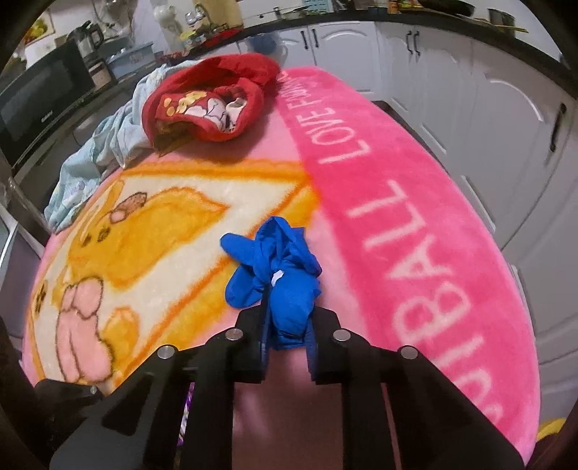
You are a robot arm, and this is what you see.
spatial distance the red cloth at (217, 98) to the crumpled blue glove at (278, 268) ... 21.3 centimetres.
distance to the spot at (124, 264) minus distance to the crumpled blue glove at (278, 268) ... 6.8 centimetres.
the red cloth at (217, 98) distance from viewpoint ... 21.1 centimetres.
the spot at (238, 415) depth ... 9.5 centimetres.
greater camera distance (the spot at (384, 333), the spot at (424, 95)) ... The spot at (424, 95).
